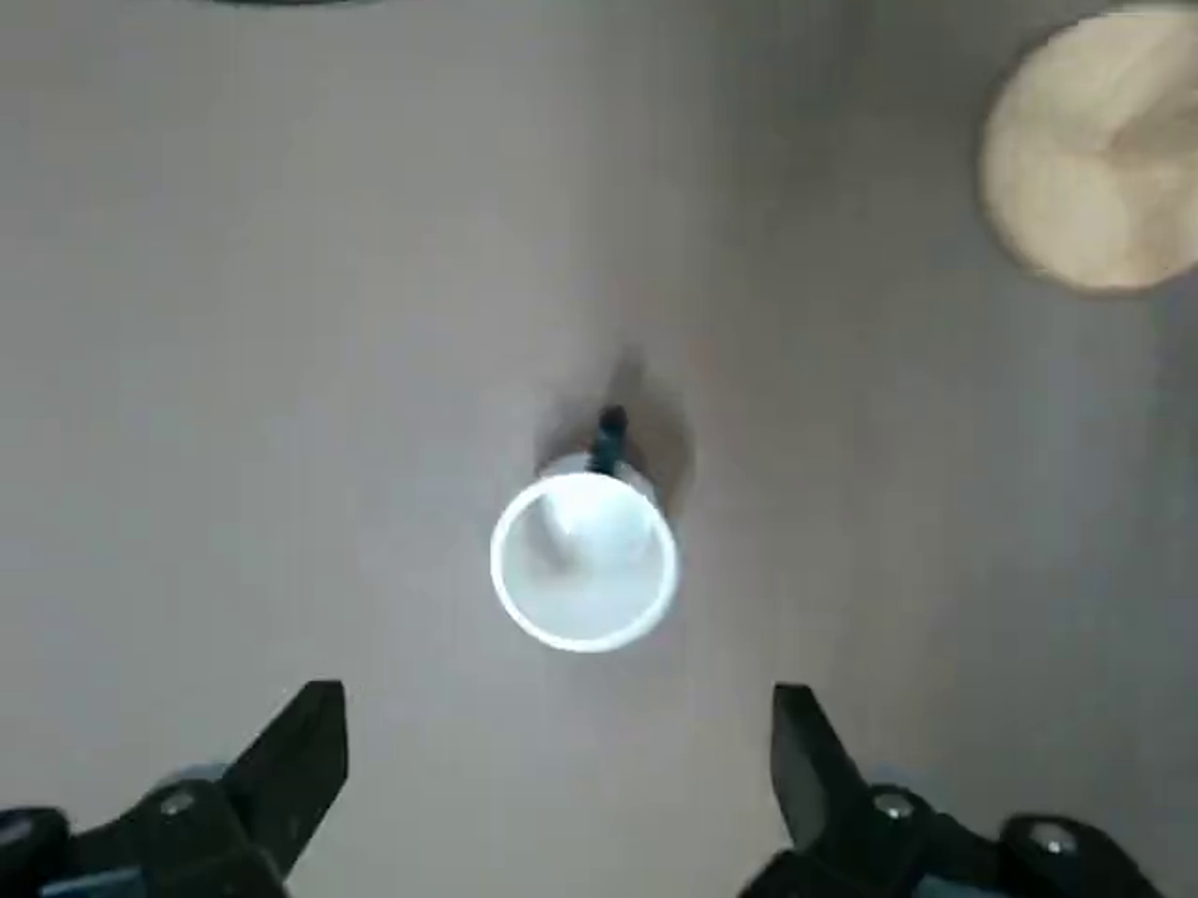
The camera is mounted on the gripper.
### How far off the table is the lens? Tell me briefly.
The camera is at 43.8 cm.

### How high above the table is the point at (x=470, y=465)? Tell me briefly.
Its height is 0.0 cm.

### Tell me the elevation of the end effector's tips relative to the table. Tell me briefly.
The drop is 29.4 cm.

